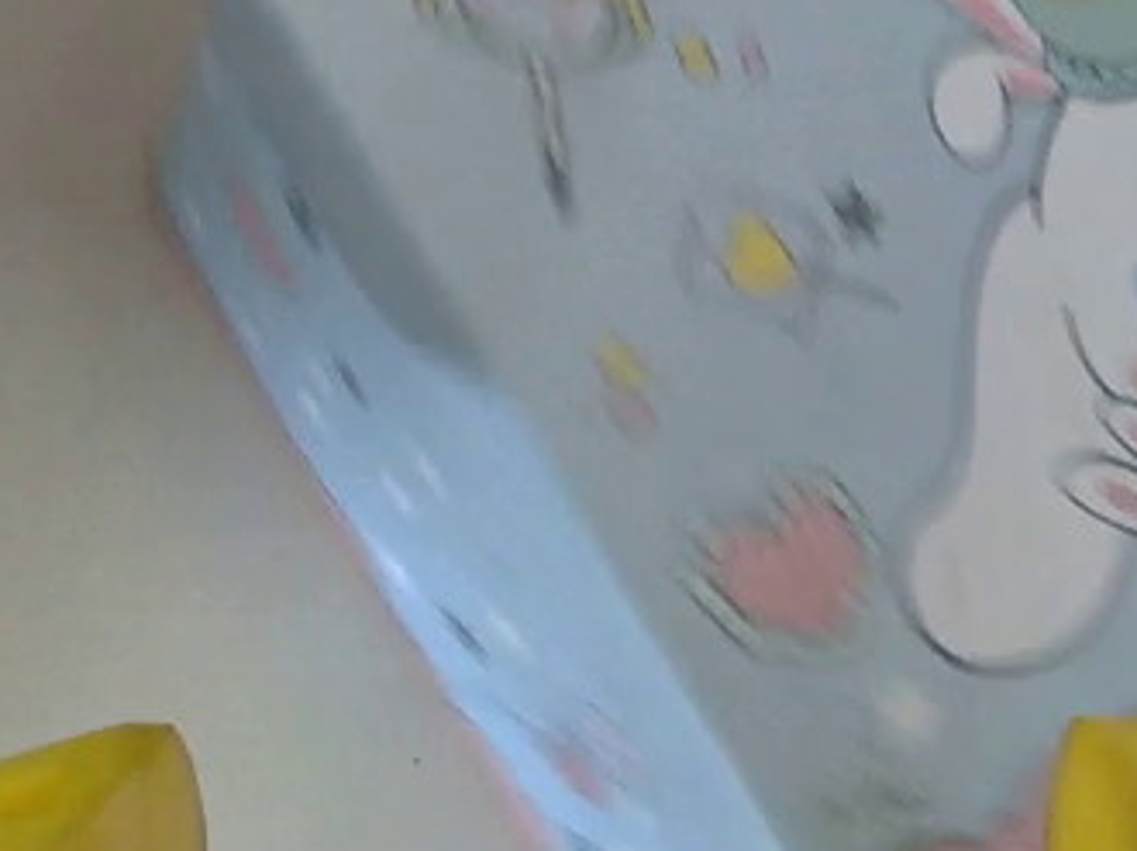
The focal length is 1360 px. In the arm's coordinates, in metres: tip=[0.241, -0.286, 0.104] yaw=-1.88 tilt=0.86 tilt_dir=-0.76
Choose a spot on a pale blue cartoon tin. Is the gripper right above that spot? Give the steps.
Pale blue cartoon tin: pixel (911, 184)
Spot straight below the gripper: (308, 757)
Offset right in the image: about 0.038 m
Offset up in the image: about 0.055 m
Image right, in the arm's axes = (cos(yaw), sin(yaw)) = (cos(-1.88), sin(-1.88)) = (-0.304, -0.953)
Image up, in the arm's axes = (-sin(yaw), cos(yaw)) = (0.953, -0.304)
Move = offset right * image right + offset up * image up = 0.038 * (-0.304, -0.953) + 0.055 * (0.953, -0.304) = (0.041, -0.053) m
Target = tip + move = (0.241, -0.286) + (0.041, -0.053) = (0.282, -0.339) m
Distance to move = sqrt(0.041^2 + (-0.053)^2) = 0.067 m
Lined up (within 0.02 m)? 0.067 >= 0.02, so no
